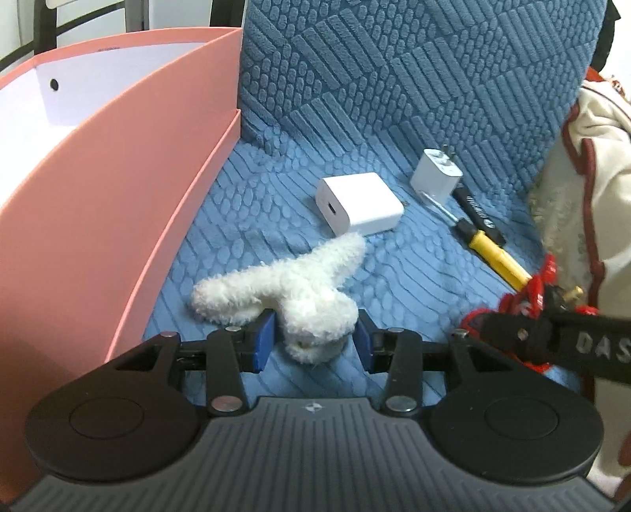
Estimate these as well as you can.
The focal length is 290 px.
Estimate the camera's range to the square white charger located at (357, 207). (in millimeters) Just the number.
217
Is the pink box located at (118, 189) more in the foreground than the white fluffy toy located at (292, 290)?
Yes
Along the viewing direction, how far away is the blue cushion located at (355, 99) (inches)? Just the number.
10.1
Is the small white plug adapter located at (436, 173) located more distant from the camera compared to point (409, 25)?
Yes
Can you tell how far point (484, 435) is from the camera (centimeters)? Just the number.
4.5
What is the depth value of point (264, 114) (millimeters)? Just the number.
268
